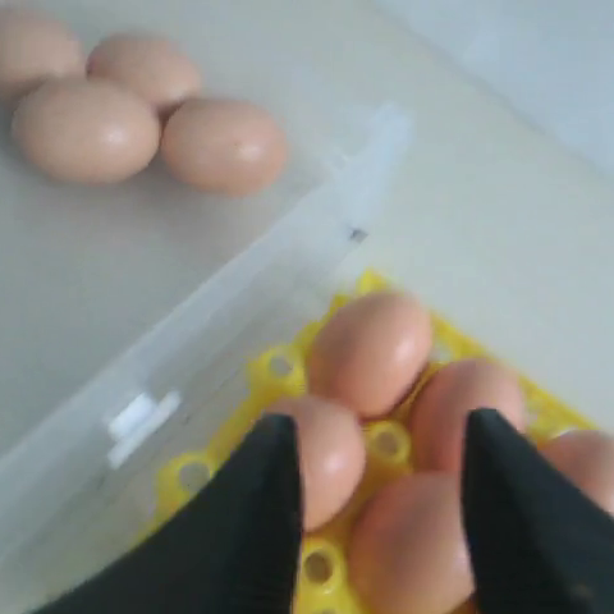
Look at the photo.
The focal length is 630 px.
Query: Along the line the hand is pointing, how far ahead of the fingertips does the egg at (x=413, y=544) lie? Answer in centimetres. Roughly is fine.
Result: 5 cm
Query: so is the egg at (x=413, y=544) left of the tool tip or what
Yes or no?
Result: no
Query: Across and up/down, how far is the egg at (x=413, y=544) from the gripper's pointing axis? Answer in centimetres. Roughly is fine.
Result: right 1 cm, down 7 cm
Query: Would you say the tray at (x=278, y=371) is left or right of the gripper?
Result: left
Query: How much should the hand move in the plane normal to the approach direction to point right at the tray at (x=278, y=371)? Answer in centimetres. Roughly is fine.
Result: left 3 cm, down 4 cm
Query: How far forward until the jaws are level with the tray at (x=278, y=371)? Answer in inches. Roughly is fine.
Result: 4 in
